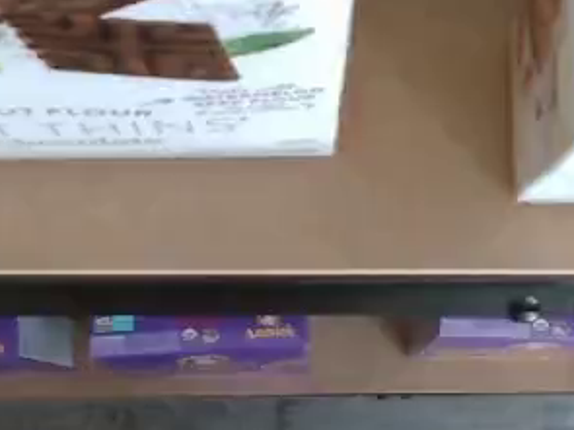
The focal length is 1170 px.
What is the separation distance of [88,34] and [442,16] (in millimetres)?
126

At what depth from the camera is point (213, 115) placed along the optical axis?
0.828 ft

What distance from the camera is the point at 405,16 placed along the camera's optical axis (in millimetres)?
301

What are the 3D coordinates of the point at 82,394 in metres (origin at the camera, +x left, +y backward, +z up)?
(0.164, -0.937, -0.143)

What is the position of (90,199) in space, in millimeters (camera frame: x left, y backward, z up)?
(49, -293, 4)

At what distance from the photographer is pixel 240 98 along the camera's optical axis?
24.0 cm

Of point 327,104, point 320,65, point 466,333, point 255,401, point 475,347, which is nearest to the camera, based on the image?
point 320,65

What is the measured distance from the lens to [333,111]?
255mm

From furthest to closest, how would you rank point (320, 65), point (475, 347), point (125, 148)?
1. point (475, 347)
2. point (125, 148)
3. point (320, 65)

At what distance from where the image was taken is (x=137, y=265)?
29.0cm

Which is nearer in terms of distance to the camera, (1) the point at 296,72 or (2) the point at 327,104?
(1) the point at 296,72

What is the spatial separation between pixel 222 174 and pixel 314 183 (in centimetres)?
2.3

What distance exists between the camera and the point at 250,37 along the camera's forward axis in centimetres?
20.6

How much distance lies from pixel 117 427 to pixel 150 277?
0.724 metres

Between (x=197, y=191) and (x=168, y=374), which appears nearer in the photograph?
(x=197, y=191)

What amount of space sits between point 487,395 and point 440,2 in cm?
72.9

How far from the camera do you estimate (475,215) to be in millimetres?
292

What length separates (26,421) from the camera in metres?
0.994

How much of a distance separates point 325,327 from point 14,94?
71.2 centimetres

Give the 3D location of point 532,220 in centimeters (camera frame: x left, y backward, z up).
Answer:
(-6.1, -29.1, -0.1)

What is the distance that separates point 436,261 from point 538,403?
0.734 metres

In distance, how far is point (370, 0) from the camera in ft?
0.991

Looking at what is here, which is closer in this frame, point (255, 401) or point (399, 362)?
point (399, 362)
